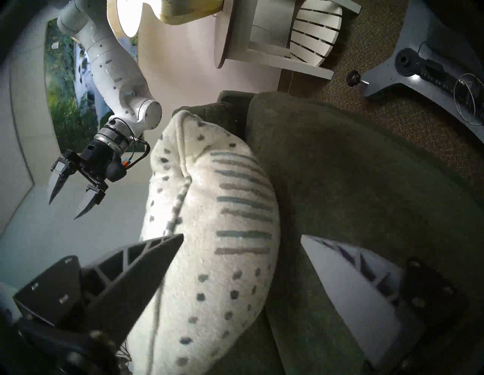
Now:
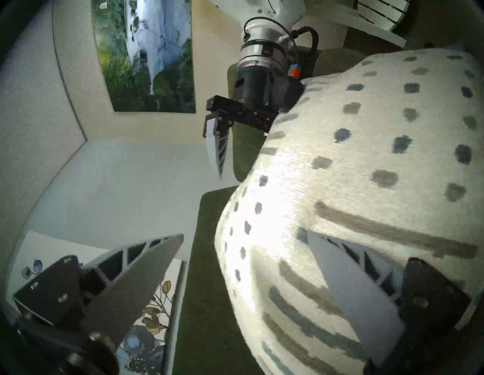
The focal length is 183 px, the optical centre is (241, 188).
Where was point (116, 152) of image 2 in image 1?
[63, 196]
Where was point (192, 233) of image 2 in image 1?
hidden
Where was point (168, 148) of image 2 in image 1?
[118, 189]
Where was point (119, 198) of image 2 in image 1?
[69, 246]
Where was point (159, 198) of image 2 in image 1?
[111, 243]
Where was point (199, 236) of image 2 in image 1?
hidden
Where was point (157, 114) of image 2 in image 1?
hidden
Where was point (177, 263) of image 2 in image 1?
hidden
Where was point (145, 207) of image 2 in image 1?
[96, 254]
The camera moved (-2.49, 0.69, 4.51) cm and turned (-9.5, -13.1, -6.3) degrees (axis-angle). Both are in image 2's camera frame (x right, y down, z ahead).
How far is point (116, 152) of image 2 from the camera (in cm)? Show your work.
In image 1: (63, 196)
Lens distortion: too large to triangulate
Estimated depth ≈ 169.6 cm
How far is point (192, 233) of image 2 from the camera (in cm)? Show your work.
In image 1: hidden, so can't triangulate
Estimated depth ≈ 119.4 cm
